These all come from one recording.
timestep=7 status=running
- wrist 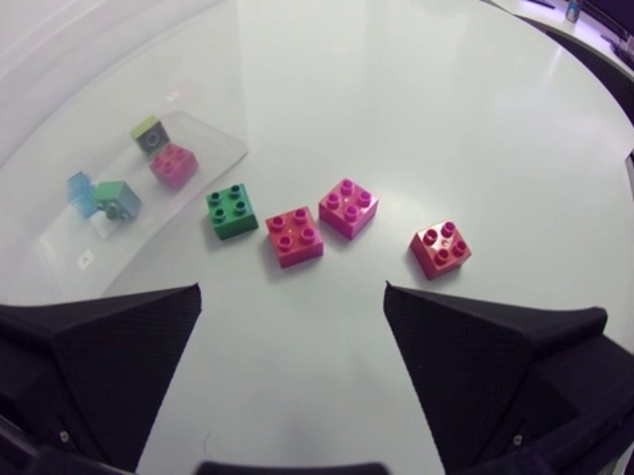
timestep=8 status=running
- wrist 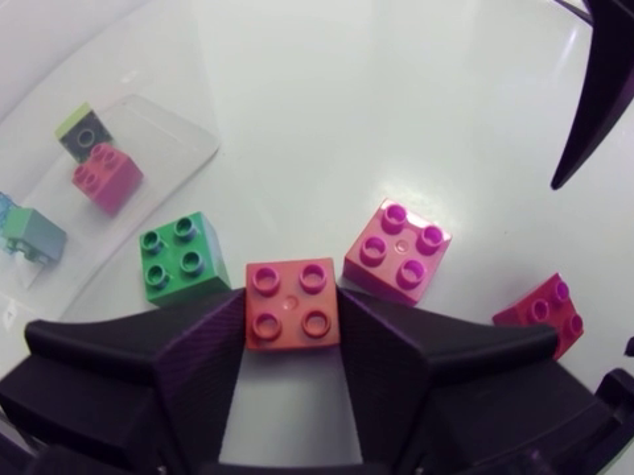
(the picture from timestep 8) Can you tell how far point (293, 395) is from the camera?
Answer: around 0.103 m
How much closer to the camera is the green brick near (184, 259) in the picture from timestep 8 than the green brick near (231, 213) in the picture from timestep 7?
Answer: 0.103 m
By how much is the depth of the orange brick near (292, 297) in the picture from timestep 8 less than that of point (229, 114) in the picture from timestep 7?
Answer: 0.107 m
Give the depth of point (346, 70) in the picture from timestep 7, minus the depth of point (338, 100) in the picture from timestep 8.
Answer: 0.158 m
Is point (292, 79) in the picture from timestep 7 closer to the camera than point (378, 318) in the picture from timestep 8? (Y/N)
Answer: N
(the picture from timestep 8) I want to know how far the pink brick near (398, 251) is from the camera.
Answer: around 0.107 m
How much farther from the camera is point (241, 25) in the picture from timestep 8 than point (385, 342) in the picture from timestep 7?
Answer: 0.054 m
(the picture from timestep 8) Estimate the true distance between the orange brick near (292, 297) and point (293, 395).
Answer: around 0.039 m
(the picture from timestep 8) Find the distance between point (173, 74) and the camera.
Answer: around 0.105 m
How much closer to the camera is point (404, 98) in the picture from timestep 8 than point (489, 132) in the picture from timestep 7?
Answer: 0.103 m
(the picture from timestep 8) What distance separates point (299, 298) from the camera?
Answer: around 0.105 m
